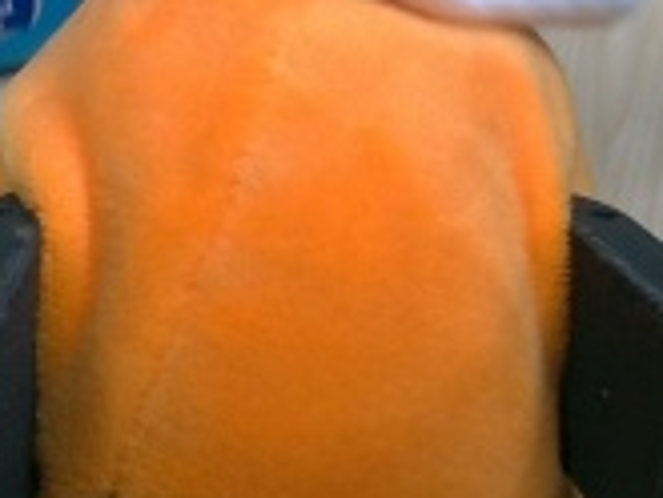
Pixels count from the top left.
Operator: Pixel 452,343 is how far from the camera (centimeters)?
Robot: Around 8.3 cm
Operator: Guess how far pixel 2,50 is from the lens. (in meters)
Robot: Around 0.261 m
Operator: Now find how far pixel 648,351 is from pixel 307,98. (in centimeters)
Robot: Around 3.7 cm
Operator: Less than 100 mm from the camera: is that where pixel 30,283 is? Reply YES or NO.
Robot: YES
